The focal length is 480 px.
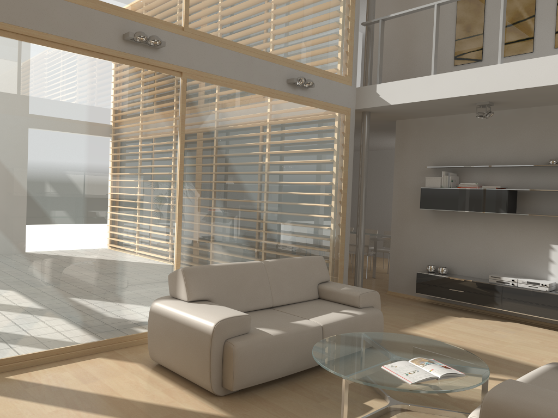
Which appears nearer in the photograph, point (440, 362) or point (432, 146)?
point (440, 362)

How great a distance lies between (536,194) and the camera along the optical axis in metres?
6.02

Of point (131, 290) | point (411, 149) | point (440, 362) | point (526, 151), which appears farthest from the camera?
point (411, 149)

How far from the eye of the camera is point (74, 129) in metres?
4.10

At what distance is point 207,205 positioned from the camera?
505 centimetres

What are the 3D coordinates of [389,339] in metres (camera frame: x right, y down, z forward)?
(0.87, 1.03, 3.80)

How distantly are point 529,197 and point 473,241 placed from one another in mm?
937

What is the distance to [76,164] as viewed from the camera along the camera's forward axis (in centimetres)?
412

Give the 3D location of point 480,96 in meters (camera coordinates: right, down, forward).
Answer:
(2.31, -1.30, 5.54)

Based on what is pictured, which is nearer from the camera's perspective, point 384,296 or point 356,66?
point 356,66

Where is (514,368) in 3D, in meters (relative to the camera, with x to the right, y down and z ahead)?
(2.11, 1.43, 4.33)

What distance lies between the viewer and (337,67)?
637 centimetres

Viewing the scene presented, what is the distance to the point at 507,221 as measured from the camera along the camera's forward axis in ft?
20.5

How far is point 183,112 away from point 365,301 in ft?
8.43

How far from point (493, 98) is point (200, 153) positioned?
11.4ft

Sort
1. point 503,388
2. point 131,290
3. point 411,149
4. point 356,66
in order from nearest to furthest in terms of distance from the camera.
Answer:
point 503,388
point 131,290
point 356,66
point 411,149

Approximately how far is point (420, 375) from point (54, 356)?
9.71 ft

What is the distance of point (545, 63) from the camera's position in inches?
195

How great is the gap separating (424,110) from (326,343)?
13.3ft

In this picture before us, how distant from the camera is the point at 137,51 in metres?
4.43

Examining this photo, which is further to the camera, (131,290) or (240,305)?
(131,290)

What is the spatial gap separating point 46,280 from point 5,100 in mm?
1469

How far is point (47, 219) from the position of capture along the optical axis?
3.98m
